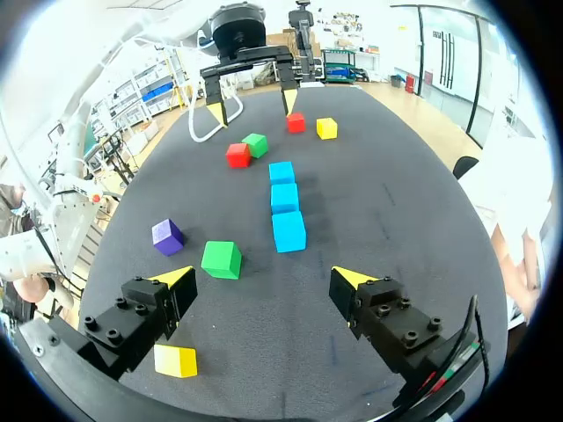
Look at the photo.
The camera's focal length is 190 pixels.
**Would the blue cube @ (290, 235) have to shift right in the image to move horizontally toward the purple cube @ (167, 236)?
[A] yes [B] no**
B

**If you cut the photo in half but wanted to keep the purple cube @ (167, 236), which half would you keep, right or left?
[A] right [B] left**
B

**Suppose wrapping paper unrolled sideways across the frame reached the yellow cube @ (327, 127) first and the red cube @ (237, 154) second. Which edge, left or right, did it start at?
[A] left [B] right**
B

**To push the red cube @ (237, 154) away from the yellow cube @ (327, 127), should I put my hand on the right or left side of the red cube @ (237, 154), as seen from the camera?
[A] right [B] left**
A

